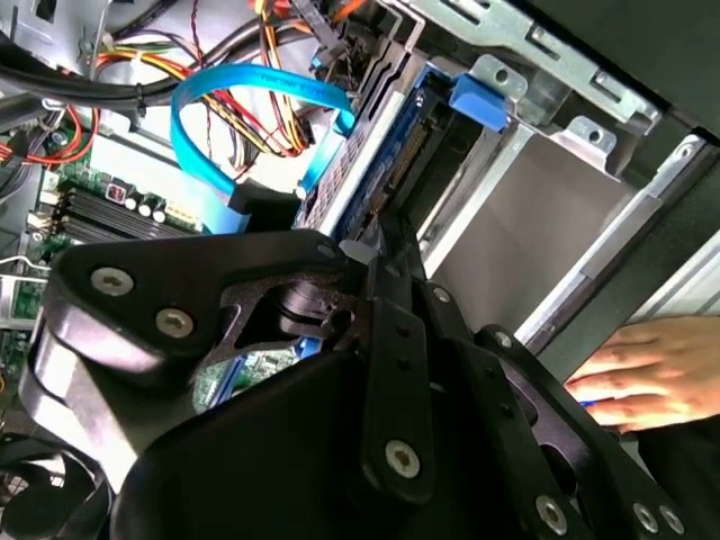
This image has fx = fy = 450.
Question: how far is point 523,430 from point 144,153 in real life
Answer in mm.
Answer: 277

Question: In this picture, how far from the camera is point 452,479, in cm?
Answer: 7.3

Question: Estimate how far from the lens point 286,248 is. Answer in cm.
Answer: 10.4

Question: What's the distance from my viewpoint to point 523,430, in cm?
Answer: 8.1

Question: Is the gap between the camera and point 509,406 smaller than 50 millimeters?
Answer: no

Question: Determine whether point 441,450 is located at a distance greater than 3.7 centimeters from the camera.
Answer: yes

